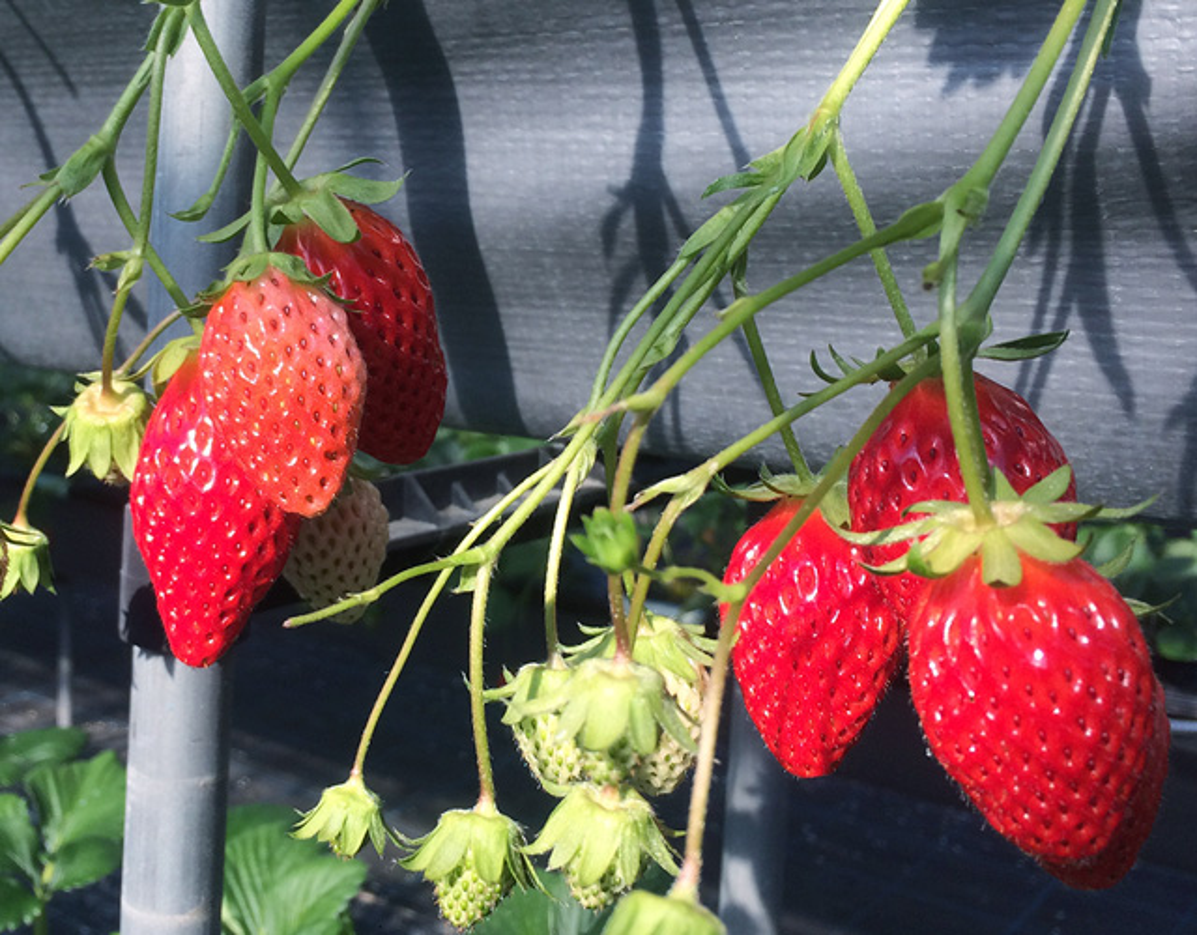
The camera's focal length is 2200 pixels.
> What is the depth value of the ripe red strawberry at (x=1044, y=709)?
304 millimeters
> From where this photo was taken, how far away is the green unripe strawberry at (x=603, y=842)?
368 millimeters
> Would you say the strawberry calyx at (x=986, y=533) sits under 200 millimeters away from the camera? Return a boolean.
False
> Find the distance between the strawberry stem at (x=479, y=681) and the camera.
336 millimeters
